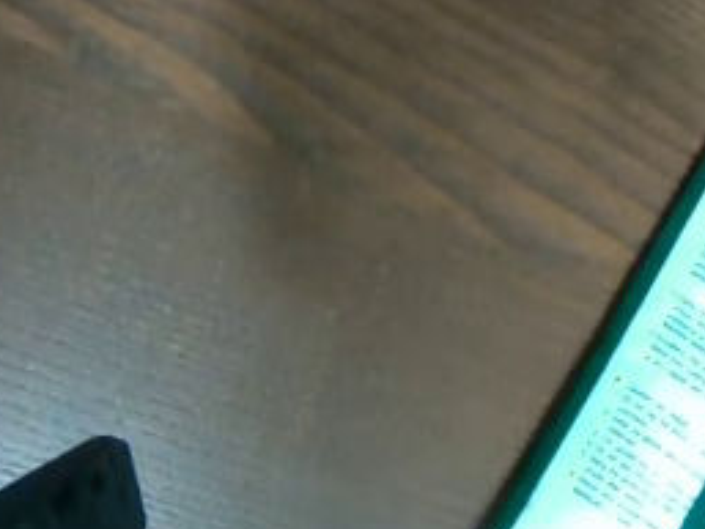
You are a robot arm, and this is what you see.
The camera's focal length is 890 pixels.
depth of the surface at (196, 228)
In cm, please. 27.2 centimeters
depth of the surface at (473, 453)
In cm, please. 28.4 centimeters
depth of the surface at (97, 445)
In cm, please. 10.0 centimeters
